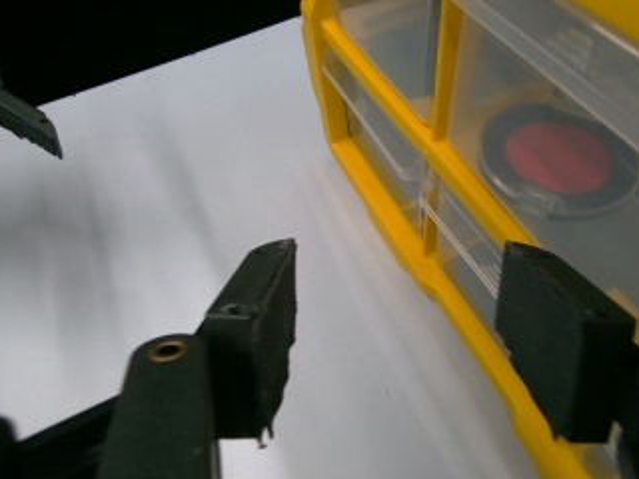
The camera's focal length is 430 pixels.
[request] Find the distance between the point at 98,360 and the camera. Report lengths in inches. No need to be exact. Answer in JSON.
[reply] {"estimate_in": 11}
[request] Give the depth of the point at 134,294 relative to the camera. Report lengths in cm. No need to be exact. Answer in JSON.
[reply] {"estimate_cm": 32}
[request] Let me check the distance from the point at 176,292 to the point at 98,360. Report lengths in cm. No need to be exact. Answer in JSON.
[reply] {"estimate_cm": 6}
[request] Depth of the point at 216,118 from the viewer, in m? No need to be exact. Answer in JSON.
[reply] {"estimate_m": 0.41}
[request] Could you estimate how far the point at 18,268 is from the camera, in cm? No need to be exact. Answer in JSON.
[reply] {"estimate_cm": 34}
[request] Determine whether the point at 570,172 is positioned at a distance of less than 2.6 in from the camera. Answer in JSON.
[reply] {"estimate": false}
